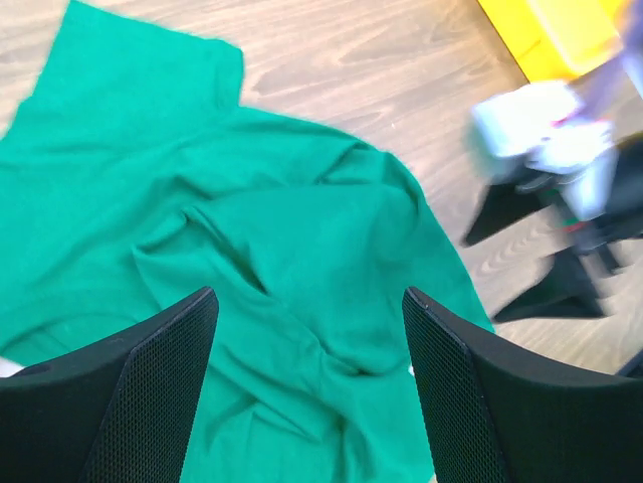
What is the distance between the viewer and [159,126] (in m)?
0.358

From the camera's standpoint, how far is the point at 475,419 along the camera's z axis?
0.263 ft

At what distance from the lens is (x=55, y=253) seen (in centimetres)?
31.2

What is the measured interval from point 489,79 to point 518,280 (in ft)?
0.844

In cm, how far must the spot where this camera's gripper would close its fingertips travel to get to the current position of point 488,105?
14.0

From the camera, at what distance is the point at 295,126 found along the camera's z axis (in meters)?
0.398

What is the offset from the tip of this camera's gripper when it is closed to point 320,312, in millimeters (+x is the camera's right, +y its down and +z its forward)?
(2, 45, 218)

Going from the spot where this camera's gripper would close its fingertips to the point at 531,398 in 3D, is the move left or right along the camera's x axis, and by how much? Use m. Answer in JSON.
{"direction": "right", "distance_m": 0.037}

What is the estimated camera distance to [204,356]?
0.443 ft

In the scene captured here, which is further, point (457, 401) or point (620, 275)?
point (620, 275)

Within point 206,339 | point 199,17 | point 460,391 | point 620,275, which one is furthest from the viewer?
point 620,275

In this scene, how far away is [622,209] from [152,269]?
33.8 centimetres

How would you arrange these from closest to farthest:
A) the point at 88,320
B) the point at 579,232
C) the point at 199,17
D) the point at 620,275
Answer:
the point at 579,232
the point at 88,320
the point at 199,17
the point at 620,275

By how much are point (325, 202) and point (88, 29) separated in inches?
10.66

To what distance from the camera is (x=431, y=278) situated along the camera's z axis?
408 mm

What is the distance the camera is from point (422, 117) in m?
0.454

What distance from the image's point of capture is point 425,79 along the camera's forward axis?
46.7 centimetres

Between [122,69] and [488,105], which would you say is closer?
[488,105]

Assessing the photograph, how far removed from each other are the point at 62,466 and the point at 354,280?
326mm

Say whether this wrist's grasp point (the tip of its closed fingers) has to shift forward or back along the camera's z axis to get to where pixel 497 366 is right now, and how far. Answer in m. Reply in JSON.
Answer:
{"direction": "back", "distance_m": 0.075}

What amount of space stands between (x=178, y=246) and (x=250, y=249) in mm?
62

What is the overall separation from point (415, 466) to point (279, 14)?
0.482 meters

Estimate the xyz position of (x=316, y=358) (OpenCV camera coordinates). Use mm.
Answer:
(-7, 101, 358)

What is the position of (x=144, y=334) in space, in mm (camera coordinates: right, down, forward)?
(-45, 22, 97)

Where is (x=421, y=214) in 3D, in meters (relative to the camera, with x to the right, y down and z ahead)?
(0.101, -0.034, 0.409)

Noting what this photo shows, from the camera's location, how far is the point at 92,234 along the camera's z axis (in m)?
0.323

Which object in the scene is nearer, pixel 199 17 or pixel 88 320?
pixel 88 320
